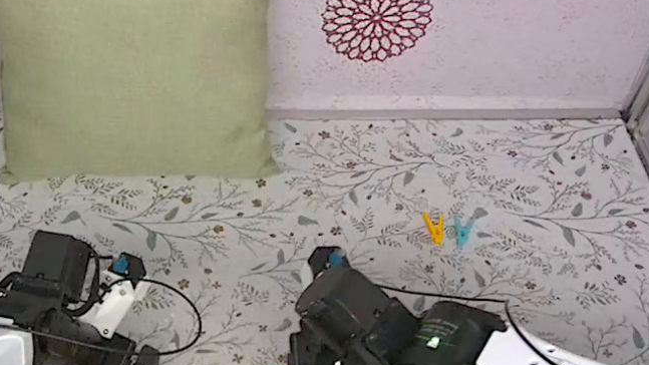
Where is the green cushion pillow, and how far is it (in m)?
(182, 52), 1.001 m
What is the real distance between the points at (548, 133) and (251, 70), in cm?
52.9
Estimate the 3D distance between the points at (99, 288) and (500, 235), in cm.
60.9
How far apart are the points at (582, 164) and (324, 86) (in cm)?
42.8
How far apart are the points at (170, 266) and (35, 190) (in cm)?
25.5
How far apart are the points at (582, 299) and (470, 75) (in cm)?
41.6
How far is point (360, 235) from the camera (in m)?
1.096
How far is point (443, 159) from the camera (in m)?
1.188
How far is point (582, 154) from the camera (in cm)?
119.7
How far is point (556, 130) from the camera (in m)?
1.233
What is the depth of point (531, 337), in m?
0.545
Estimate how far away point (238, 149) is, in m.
1.097
